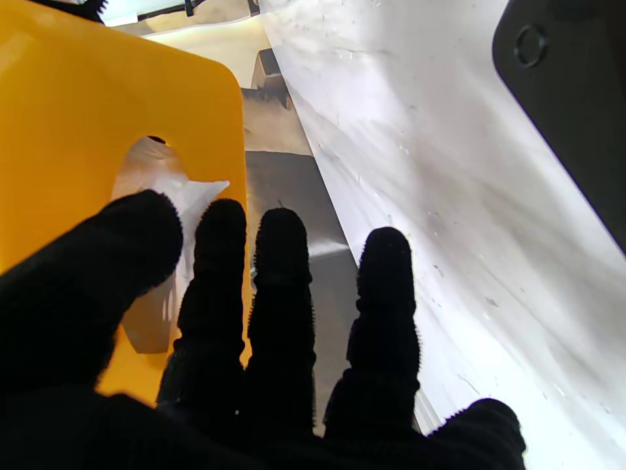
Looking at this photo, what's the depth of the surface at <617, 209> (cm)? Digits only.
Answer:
10.6
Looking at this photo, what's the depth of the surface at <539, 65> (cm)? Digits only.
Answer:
11.7
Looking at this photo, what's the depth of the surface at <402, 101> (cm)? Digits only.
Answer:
26.1
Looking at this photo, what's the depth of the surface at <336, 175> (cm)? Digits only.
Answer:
54.0
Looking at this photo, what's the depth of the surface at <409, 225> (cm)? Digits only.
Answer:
31.5
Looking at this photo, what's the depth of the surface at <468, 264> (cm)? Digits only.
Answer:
23.8
